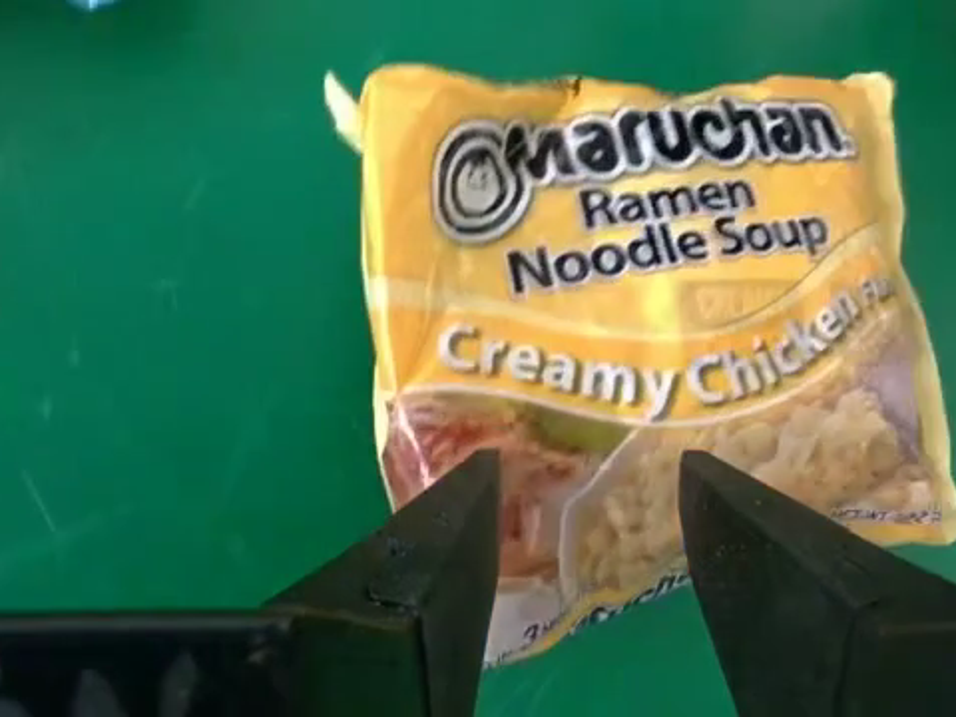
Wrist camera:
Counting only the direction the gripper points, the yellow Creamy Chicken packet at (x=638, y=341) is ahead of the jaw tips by 1.7 cm.
